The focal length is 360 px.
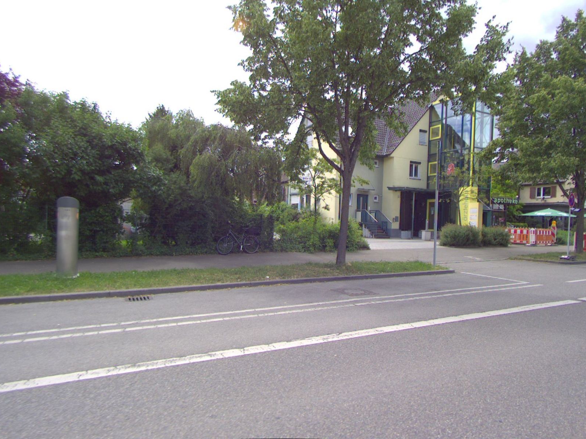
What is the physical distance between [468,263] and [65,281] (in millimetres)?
13130

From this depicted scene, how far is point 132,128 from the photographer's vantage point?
1167 centimetres

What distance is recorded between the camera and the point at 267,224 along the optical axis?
1446 cm

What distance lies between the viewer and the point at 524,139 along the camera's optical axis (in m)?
16.8

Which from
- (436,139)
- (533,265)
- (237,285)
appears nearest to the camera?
(237,285)

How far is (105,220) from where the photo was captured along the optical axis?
11636 mm

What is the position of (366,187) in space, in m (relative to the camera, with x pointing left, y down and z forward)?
(-5.78, -2.41, 28.64)

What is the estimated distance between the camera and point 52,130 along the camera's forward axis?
1046 centimetres

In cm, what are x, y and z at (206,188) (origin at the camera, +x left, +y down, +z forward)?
(286, -100, 1186)

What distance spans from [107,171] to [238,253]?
5.04 metres

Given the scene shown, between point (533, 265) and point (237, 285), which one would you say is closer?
point (237, 285)

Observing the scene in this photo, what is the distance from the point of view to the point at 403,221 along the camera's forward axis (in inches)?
1127

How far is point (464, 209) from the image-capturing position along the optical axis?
2627 cm

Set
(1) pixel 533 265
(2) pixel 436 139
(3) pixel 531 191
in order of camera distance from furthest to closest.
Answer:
(3) pixel 531 191, (1) pixel 533 265, (2) pixel 436 139

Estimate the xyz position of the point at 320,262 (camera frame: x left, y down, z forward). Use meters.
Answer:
(-0.85, 1.30, 11.23)

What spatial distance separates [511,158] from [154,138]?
16.7 metres

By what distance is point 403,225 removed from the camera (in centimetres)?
2885

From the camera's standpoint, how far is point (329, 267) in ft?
34.3

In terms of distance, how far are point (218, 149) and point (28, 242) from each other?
669 centimetres

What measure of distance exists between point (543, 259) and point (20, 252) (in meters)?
20.1

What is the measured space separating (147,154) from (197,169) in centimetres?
284

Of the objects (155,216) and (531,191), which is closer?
(155,216)
